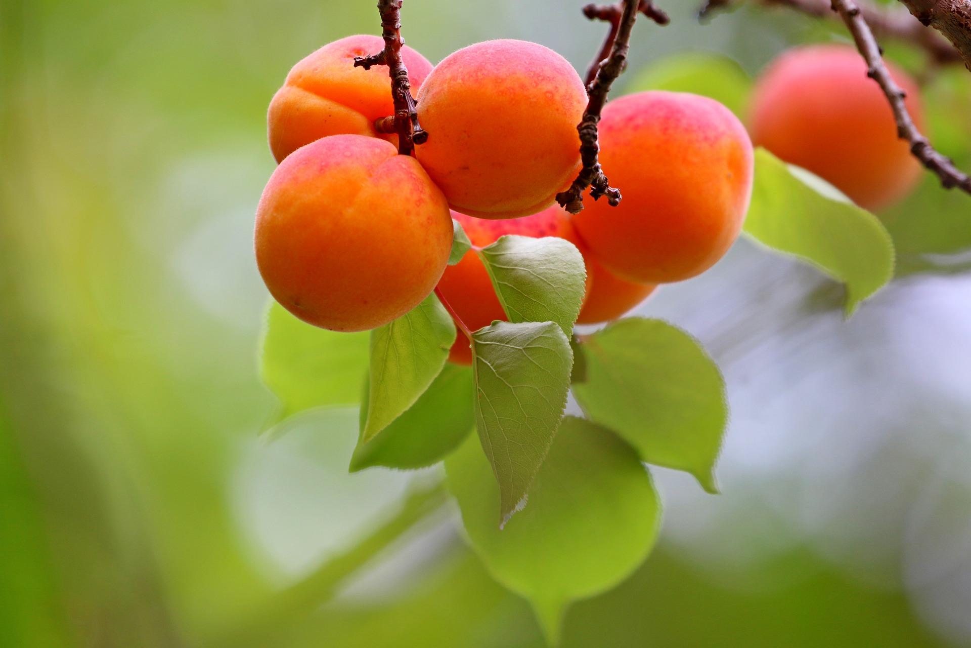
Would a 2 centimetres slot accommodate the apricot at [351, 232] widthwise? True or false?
False
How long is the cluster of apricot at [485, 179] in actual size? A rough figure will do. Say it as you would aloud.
Eleven centimetres
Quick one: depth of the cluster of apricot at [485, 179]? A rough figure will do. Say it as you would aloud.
Twenty-nine centimetres
